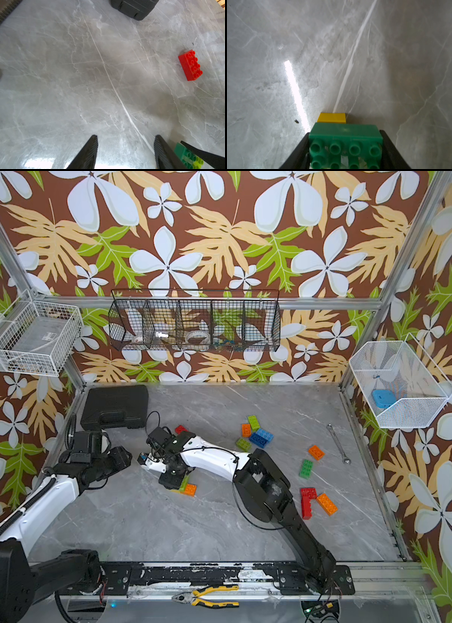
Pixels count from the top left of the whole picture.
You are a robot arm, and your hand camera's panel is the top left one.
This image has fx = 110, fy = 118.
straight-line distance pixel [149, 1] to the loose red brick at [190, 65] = 163 mm
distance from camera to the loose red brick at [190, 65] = 228 mm
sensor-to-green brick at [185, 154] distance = 178 mm
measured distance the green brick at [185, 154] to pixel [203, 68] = 220 mm
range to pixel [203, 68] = 266 mm
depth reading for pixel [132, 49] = 208 mm
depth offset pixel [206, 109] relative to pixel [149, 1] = 99 mm
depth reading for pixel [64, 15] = 178 mm
